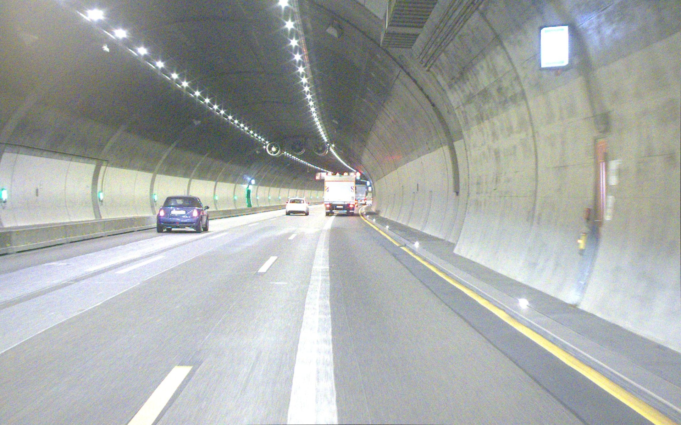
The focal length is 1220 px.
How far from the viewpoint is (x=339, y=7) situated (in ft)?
118

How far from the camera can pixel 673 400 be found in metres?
8.63

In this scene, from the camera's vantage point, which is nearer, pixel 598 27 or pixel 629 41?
pixel 629 41

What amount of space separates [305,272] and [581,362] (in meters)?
12.9

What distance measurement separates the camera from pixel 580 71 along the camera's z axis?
15316 millimetres

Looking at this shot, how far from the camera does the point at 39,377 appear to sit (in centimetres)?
994

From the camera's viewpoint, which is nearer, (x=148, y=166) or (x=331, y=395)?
(x=331, y=395)

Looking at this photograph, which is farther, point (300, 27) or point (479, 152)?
point (300, 27)

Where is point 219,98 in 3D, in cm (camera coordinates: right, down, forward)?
(-736, -677, 7506)

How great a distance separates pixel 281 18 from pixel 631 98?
30.9 meters

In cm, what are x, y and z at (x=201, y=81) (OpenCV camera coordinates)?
(-751, -693, 6700)

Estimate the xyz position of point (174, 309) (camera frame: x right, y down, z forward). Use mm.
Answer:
(-2165, 1330, 16059)

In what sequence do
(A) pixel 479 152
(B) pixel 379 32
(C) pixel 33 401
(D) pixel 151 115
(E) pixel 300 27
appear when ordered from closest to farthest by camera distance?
(C) pixel 33 401
(A) pixel 479 152
(B) pixel 379 32
(E) pixel 300 27
(D) pixel 151 115

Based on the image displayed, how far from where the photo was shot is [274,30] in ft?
158

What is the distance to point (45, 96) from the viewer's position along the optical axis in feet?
153

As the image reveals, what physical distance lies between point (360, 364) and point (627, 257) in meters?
4.52

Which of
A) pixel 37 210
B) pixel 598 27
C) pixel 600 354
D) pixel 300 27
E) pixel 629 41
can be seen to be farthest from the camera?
pixel 37 210

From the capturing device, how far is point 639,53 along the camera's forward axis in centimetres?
1327

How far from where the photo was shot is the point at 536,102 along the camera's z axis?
20.1 m

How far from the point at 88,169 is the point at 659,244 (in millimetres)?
51334

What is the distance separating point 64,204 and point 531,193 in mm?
38656

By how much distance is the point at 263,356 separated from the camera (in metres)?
11.4

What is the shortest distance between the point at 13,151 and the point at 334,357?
3834 centimetres
